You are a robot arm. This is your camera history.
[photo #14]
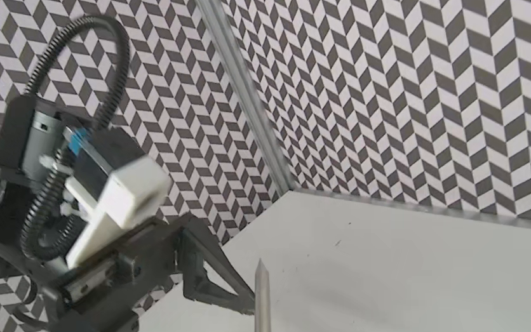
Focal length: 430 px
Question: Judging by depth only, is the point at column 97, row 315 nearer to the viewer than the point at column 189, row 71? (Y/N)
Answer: Y

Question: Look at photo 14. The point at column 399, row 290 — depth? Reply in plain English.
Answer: Around 52.0 cm.

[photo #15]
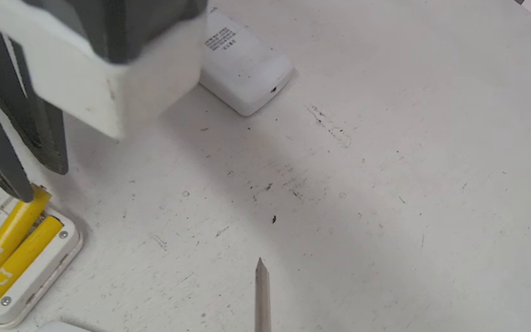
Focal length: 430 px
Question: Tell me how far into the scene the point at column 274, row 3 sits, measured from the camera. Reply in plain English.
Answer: Depth: 36.5 cm.

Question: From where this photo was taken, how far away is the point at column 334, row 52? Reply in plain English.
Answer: Depth: 34.6 cm.

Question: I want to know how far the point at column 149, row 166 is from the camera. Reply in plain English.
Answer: 24.4 cm or so.

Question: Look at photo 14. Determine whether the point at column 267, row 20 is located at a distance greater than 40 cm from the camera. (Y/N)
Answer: Y

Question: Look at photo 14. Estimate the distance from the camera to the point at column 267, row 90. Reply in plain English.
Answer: Roughly 83.3 cm from the viewpoint.

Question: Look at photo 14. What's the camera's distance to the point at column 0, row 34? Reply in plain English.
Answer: I'd estimate 64.5 cm.

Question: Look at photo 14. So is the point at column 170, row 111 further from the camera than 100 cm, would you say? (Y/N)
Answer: N

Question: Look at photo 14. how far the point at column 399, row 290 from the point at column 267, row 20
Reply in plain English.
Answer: That's roughly 45.9 cm.

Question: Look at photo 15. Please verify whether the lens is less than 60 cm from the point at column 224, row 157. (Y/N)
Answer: Y

